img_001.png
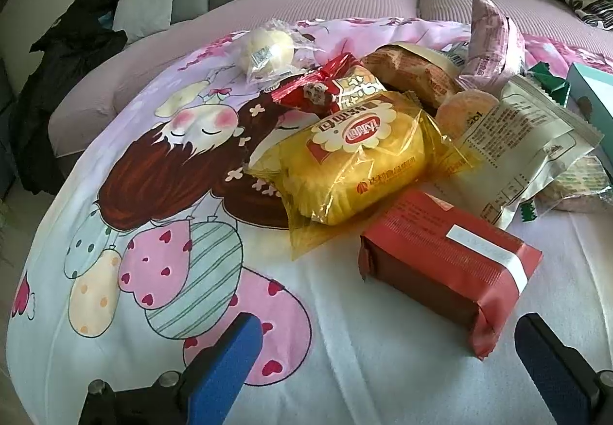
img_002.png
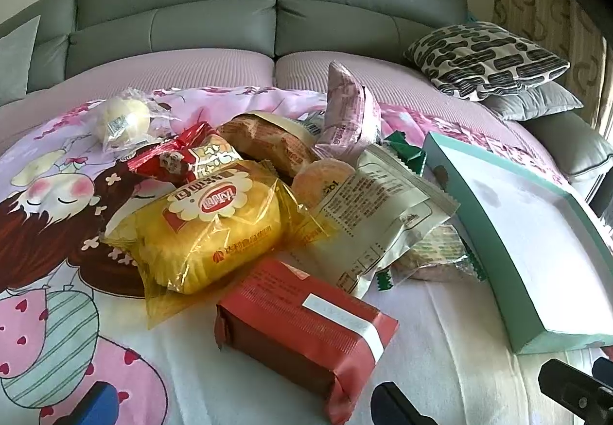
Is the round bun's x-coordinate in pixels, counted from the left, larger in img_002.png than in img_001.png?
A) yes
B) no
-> B)
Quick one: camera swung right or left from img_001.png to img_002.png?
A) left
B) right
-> B)
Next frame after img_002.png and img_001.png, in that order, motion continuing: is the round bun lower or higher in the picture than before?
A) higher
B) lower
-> A)
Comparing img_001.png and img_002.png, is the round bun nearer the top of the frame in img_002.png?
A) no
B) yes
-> A)
